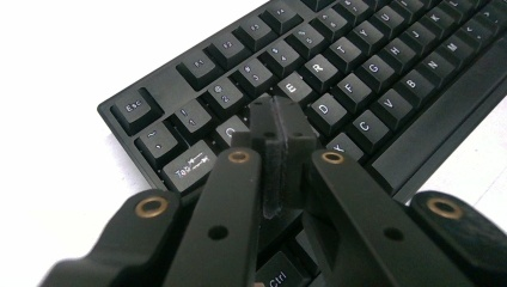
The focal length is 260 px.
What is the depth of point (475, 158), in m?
0.139
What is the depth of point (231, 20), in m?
0.168
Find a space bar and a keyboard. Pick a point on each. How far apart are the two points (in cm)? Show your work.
Space bar: pixel (395, 165), depth ~ 11.7 cm
Keyboard: pixel (388, 67), depth ~ 13.4 cm
Offset across the image ~ 5.0 cm
Depth offset = 13.4 - 11.7 = 1.7 cm
Distance = sqrt(offset across the image**2 + depth offset**2) = sqrt(5.0**2 + 1.7**2) = 5.3 cm
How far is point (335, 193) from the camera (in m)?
0.064
